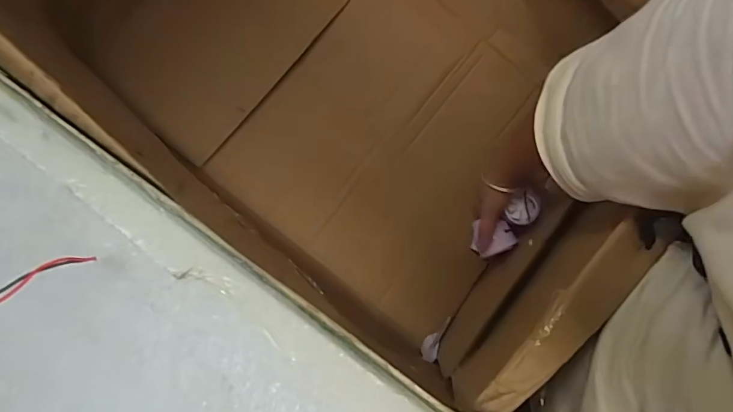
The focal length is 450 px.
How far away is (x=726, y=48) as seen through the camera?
189 millimetres

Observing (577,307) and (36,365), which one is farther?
(577,307)

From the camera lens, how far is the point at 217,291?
18.3 cm

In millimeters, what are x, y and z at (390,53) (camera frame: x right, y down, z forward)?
(36, -233, 693)

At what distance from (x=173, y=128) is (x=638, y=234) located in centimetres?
55.4

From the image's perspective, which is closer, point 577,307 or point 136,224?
point 136,224

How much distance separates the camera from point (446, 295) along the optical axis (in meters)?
0.686

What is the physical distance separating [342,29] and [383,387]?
60.8 cm

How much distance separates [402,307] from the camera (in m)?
0.670

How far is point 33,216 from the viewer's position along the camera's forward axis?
0.192 metres

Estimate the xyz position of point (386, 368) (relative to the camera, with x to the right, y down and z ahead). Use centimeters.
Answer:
(0.8, 6.6, 18.3)

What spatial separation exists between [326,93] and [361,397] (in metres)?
0.563

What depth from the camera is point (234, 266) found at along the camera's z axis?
190 millimetres

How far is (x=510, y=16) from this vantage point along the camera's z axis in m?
0.682

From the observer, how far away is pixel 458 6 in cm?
67.9

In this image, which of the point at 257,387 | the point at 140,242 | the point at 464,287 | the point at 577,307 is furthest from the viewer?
the point at 464,287

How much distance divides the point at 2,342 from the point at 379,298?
20.47 inches

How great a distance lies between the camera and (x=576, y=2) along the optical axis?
665 millimetres

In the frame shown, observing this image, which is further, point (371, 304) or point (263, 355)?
point (371, 304)

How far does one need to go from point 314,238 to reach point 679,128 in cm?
49.3

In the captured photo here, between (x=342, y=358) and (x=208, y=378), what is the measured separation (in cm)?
5.1

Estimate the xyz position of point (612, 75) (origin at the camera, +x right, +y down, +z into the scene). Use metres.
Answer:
(0.146, -0.077, 0.270)

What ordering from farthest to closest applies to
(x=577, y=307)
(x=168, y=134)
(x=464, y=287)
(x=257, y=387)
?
(x=464, y=287), (x=168, y=134), (x=577, y=307), (x=257, y=387)
